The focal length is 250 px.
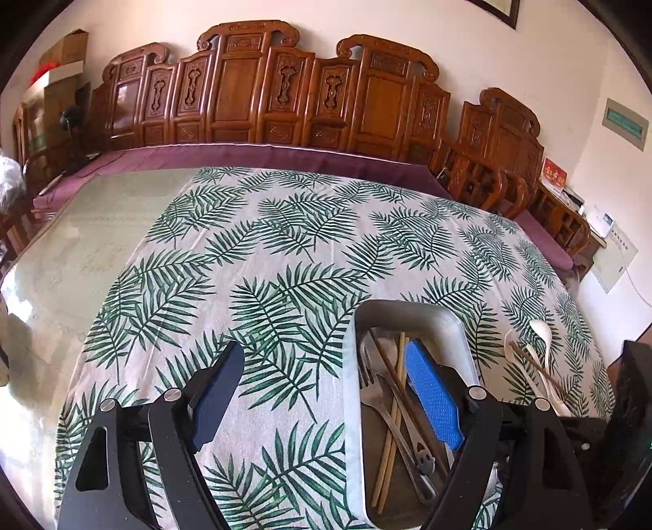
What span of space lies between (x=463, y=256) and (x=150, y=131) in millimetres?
1518

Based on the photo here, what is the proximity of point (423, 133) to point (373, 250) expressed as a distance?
104.7 cm

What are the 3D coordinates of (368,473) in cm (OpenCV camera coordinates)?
(3.8, 17.2, 16.9)

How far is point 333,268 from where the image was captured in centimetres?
34.6

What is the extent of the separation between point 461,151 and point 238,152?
3.131 ft

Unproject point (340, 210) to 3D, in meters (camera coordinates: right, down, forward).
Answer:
(0.029, -0.125, 0.461)

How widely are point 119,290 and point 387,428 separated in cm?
36.0

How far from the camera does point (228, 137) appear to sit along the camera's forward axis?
1029mm

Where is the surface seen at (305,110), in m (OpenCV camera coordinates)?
(-0.093, -0.782, 0.985)

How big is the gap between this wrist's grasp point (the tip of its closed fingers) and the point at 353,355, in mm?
77

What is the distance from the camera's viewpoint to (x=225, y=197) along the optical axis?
43.8 cm

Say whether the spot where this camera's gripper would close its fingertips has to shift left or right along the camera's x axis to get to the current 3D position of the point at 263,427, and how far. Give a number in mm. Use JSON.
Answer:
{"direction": "left", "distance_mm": 55}

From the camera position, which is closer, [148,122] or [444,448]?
[444,448]

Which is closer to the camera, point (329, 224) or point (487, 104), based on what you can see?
point (329, 224)

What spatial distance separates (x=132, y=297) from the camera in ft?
0.820

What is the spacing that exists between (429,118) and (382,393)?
4.269ft

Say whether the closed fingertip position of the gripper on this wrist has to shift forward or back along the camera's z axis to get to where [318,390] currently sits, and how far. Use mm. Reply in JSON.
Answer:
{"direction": "forward", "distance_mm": 94}

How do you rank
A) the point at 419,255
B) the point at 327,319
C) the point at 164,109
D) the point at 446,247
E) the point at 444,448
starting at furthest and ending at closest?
the point at 164,109, the point at 446,247, the point at 419,255, the point at 327,319, the point at 444,448

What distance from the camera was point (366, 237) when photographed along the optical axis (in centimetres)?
41.2

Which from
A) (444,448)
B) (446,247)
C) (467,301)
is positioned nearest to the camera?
(444,448)

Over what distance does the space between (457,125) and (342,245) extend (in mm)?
1248

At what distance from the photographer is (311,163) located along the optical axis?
90.4cm

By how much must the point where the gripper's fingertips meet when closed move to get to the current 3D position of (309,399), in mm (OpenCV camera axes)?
(-15, 80, 86)

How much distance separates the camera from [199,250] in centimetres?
32.9

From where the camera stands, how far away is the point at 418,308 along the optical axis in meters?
0.252

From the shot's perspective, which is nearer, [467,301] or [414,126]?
[467,301]

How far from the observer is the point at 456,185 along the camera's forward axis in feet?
3.058
